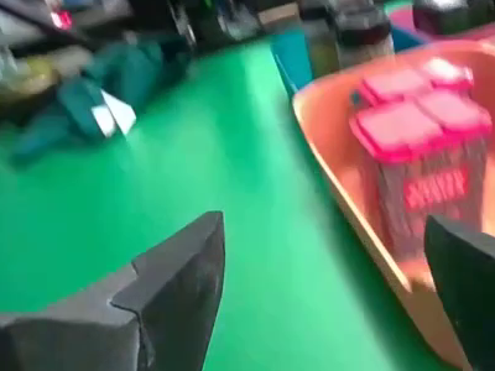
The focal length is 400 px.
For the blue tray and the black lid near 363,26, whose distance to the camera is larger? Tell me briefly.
That would be the blue tray.
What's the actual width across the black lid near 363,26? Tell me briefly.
About 42 millimetres.
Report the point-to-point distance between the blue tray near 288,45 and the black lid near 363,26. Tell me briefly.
I get 167 millimetres.
